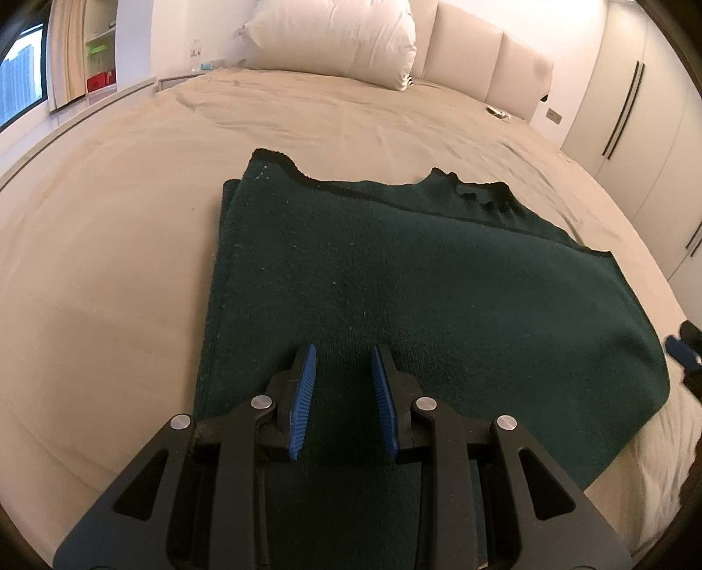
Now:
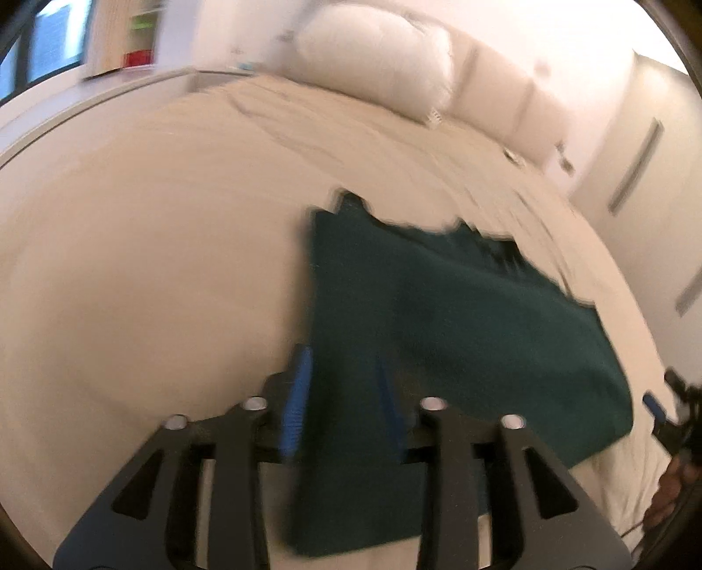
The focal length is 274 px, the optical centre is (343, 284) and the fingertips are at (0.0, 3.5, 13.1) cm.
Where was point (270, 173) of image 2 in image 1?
[201, 158]
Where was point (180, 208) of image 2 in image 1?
[103, 215]
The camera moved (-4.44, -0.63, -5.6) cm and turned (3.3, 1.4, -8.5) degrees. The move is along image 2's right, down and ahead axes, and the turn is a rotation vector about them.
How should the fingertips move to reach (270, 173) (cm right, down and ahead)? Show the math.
Same point in image 1: (201, 158)
Lens distortion: too large to triangulate
Depth ≈ 29.2 cm
Right of the camera ≈ -8.5 cm
Down from the camera ≈ -12.9 cm
From the fingertips = (right, down, depth) - fingertips = (-8.5, -12.9, 29.2) - (0.0, 3.5, 13.1) = (-8.5, -16.4, 16.1) cm
Between the fingers? no
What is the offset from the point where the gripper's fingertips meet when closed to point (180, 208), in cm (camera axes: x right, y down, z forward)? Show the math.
Same point in image 1: (103, 215)
Lens distortion: too large to triangulate
Depth ≈ 20.9 cm
Right of the camera ≈ -14.7 cm
Down from the camera ≈ -6.9 cm
From the fingertips = (right, down, depth) - fingertips = (-14.7, -6.9, 20.9) - (0.0, 3.5, 13.1) = (-14.7, -10.4, 7.8) cm
Between the fingers? no
